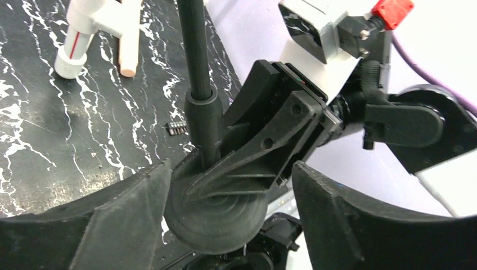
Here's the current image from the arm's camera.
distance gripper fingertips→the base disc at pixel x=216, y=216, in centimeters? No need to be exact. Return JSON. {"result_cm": 10}
